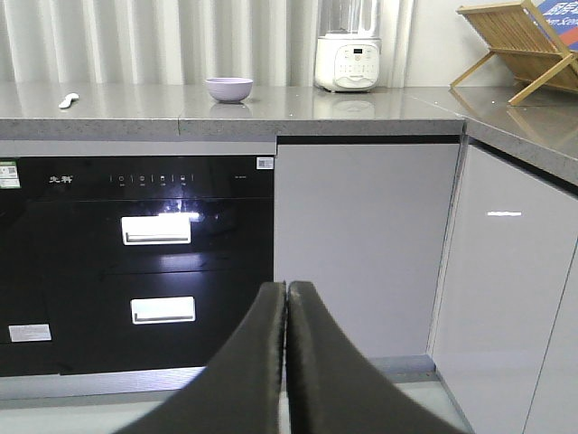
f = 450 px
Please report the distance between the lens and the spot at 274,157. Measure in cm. 106.7 centimetres
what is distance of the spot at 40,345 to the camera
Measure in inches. 48.1 inches
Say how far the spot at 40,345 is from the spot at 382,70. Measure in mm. 1402 millimetres
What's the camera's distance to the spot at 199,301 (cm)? 119.7 centimetres
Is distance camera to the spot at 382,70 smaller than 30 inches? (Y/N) N
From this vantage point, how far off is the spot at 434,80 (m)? 1.696 metres
